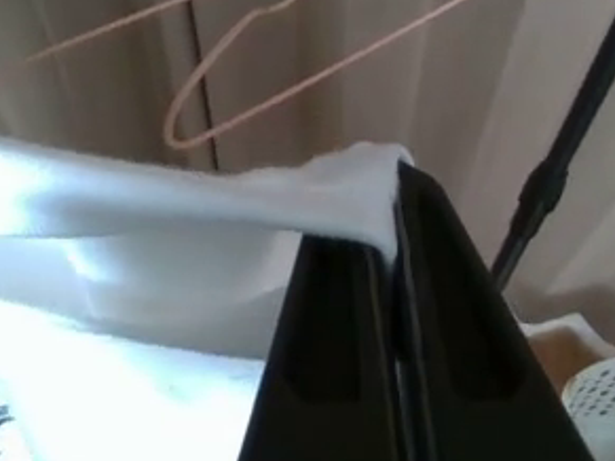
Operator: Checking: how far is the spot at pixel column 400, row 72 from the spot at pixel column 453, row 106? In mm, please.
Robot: roughly 88 mm
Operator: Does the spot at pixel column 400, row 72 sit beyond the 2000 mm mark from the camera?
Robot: no
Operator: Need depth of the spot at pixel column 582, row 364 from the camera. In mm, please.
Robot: 1380 mm or so.
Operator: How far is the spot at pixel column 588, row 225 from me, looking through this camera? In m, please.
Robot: It's about 1.057 m away.
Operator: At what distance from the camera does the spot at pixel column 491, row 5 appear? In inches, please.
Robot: I'd estimate 30.4 in.
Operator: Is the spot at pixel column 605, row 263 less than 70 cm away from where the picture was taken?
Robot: no
